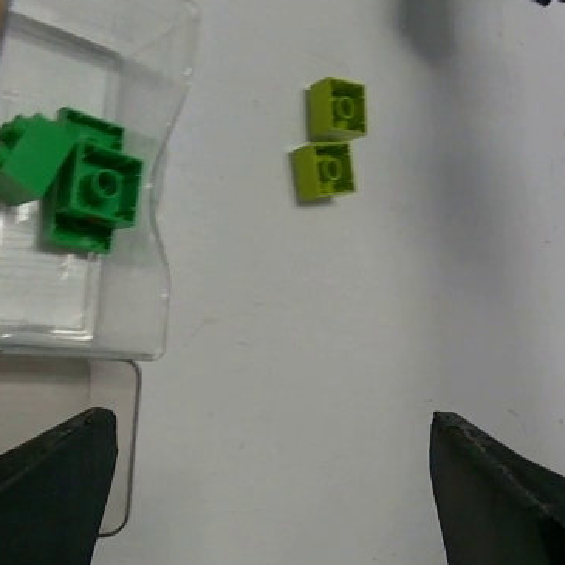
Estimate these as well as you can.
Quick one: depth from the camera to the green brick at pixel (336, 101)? About 37.5 cm.
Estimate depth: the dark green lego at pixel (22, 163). The depth is 25.1 cm.
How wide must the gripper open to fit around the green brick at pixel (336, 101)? 3.8 cm
